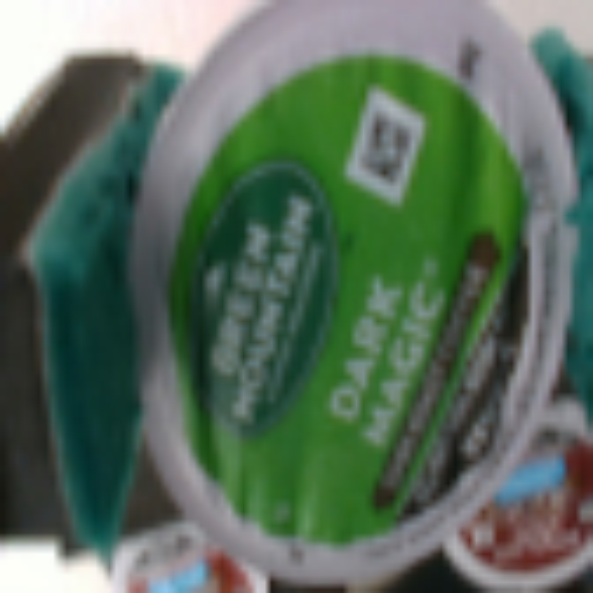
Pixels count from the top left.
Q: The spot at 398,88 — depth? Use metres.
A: I'd estimate 0.095 m.
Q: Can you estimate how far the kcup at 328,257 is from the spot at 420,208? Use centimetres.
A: approx 2.1 cm
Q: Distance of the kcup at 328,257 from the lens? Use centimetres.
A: 10.3 cm.
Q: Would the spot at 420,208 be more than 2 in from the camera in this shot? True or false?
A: true
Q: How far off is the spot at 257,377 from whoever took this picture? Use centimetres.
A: I'd estimate 10.9 cm.
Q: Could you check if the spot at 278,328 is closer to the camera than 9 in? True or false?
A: true
